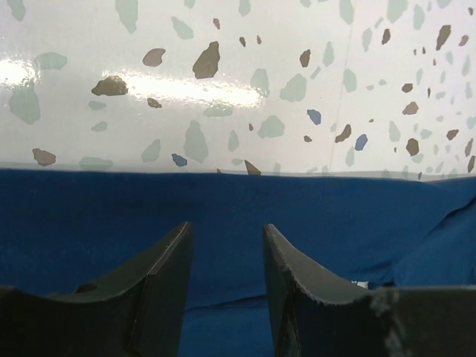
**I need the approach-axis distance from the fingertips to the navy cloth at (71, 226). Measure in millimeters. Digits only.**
9

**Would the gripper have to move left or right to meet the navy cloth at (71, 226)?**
left

